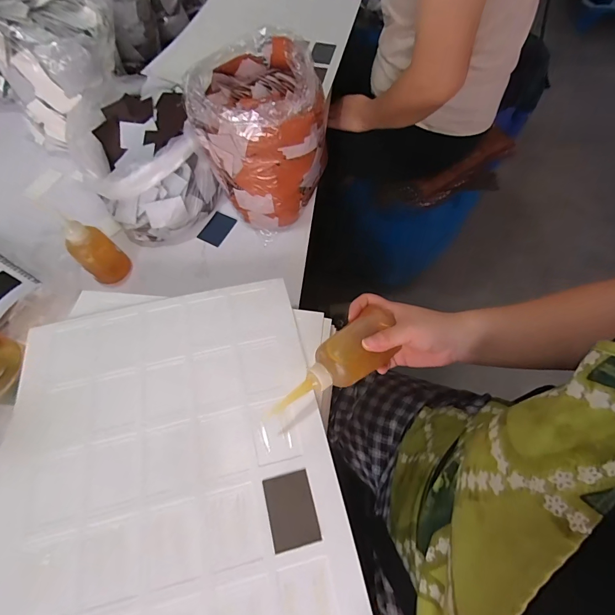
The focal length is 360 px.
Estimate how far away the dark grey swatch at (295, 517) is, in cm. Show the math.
Opposite edges: (282, 474), (299, 547)
Physical span ≈ 7.7 cm
Span in the image = √((299 - 282)² + (547 - 474)²) = 75 px
Distance = focal length · physical span / span in the image = 360 · 7.7 / 75 = 37.0 cm
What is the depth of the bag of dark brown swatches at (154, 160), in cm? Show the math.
Opposite edges: (115, 77), (181, 241)
Physical span ≈ 31.6 cm
Span in the image = √((181 - 115)² + (241 - 77)²) = 177 px
Distance = focal length · physical span / span in the image = 360 · 31.6 / 177 = 64.3 cm
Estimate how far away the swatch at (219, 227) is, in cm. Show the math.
Opposite edges: (227, 215), (206, 242)
Physical span ≈ 6.4 cm
Span in the image = √((227 - 206)² + (242 - 215)²) = 34 px
Distance = focal length · physical span / span in the image = 360 · 6.4 / 34 = 67.8 cm
